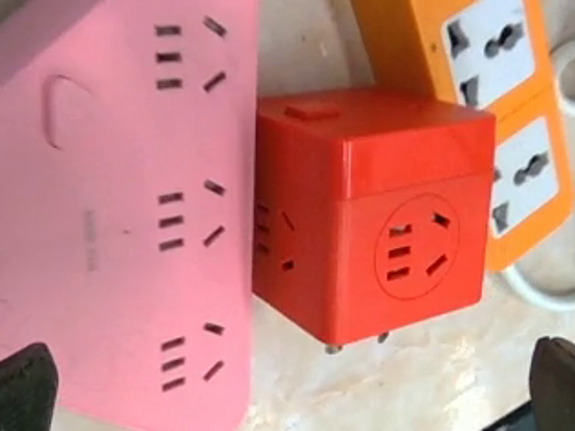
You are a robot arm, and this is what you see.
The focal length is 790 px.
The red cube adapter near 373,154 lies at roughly 203 millimetres from the camera.
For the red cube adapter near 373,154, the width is 67 millimetres.
